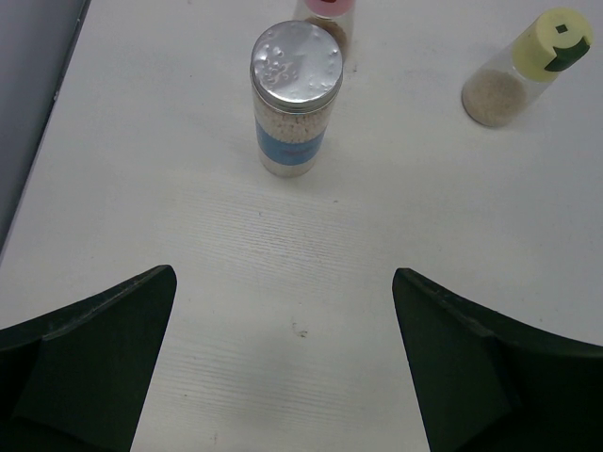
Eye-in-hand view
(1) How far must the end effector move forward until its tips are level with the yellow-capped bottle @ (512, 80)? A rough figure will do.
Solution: Estimated 9 in.
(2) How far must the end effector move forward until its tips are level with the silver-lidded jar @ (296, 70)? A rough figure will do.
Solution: Estimated 5 in.
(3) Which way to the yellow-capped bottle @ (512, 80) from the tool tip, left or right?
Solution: My answer: right.
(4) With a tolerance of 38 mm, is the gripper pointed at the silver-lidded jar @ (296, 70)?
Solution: Yes
